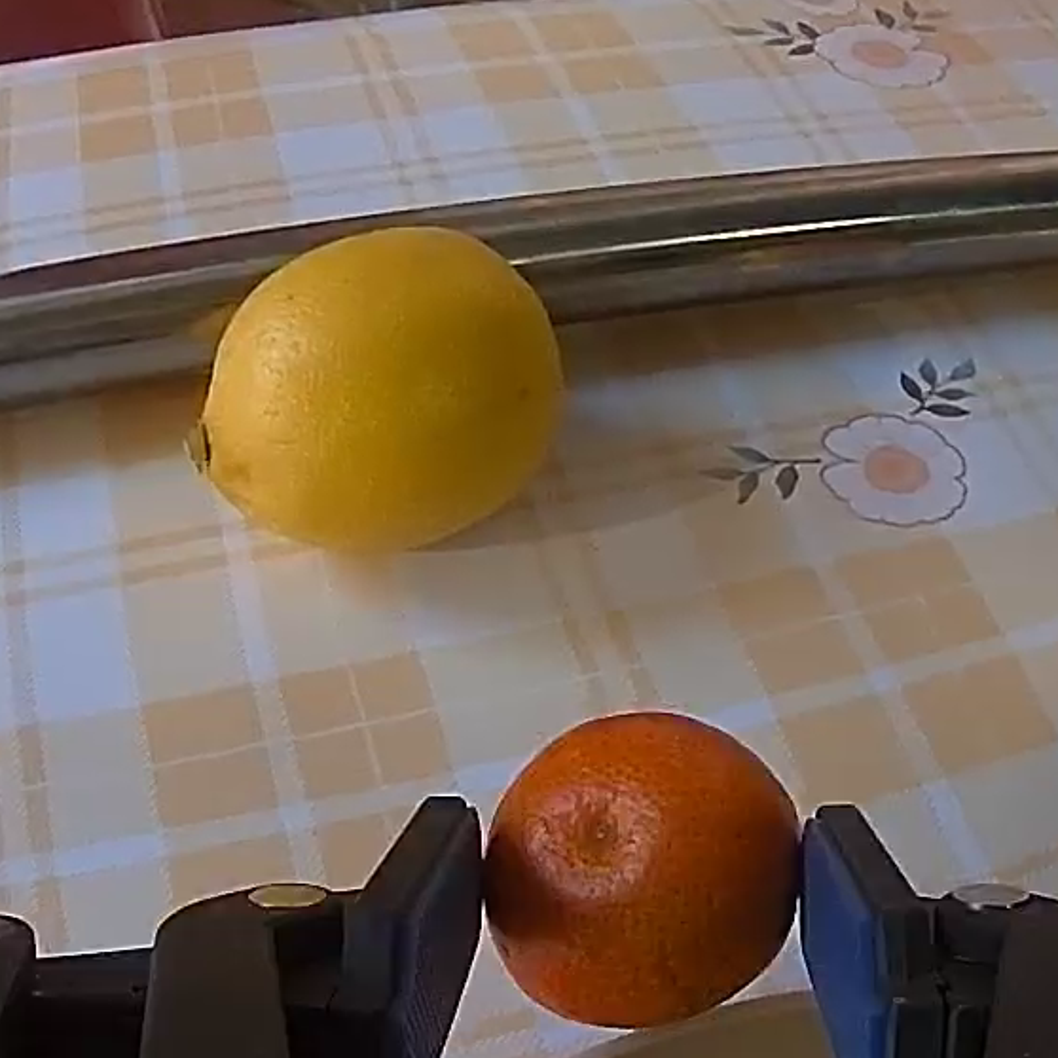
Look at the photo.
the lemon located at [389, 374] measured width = 0.059 metres.
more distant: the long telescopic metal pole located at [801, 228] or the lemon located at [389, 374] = The long telescopic metal pole.
